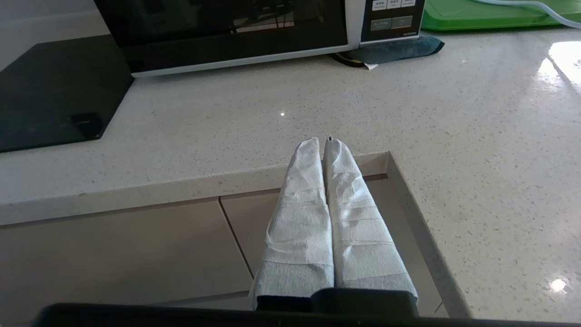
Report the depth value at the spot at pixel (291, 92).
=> 18.0 inches
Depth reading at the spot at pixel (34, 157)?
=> 15.9 inches
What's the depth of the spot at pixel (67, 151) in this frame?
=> 16.0 inches
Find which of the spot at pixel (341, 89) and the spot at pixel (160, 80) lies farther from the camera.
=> the spot at pixel (160, 80)
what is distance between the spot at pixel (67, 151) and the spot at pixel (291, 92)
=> 13.0 inches
